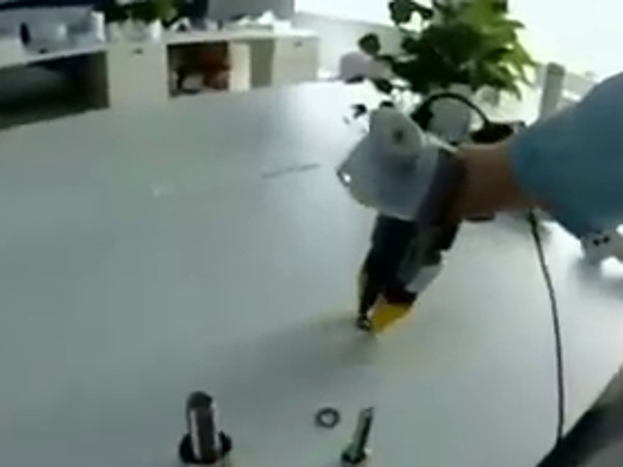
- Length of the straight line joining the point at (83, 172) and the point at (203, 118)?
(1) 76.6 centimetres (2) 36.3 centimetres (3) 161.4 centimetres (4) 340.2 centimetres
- 2
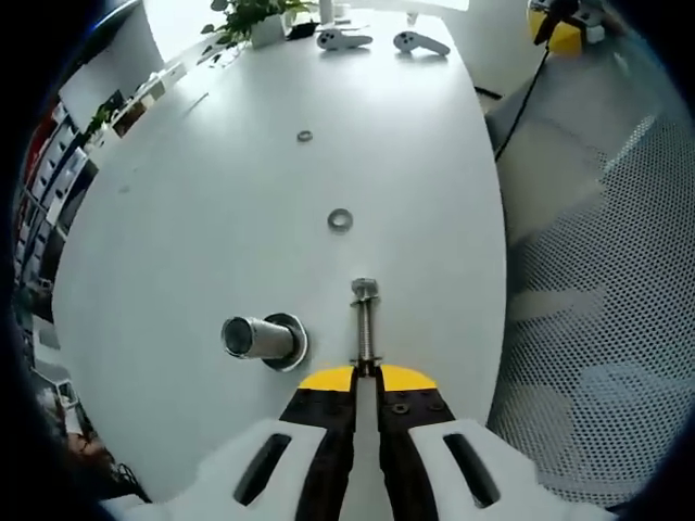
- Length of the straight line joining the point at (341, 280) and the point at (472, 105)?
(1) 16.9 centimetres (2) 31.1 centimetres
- 2
